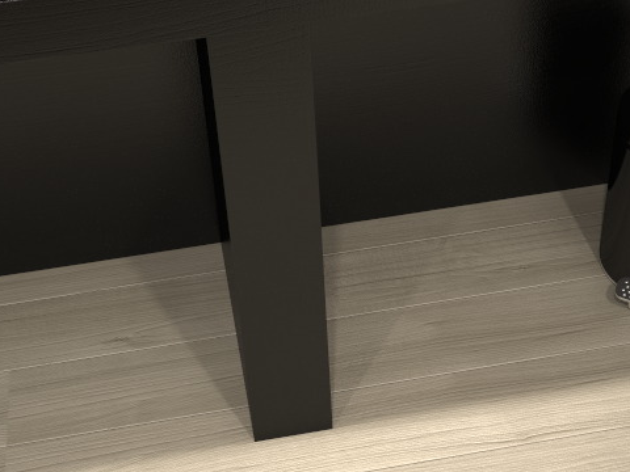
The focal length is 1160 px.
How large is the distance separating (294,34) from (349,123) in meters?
0.71

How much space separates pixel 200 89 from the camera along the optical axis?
198 cm

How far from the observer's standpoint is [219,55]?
1.39 m

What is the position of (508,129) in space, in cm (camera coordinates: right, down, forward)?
(36, -20, 217)

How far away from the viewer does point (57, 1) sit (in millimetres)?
1298

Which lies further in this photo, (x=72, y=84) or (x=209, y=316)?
(x=209, y=316)

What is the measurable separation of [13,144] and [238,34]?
0.76 m

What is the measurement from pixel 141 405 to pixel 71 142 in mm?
465

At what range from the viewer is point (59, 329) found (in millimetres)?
2080

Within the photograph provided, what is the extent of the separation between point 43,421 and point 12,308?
28 centimetres

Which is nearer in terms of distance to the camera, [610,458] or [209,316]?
[610,458]

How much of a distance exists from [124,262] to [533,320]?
756mm

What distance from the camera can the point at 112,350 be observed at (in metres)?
2.04

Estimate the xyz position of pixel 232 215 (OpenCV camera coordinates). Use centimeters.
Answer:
(-11, -3, 156)

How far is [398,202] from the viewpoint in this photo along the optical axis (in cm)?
224

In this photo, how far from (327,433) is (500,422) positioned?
0.27m

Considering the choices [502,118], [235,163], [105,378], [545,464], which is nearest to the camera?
[235,163]

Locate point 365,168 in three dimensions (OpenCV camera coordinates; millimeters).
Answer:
(94, -126, 2168)

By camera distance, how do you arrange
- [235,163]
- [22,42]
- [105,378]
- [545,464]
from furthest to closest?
[105,378]
[545,464]
[235,163]
[22,42]

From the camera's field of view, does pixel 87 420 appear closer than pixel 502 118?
Yes

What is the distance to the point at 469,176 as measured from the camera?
2228mm

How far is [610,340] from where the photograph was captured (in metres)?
2.01

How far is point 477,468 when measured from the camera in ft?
6.01
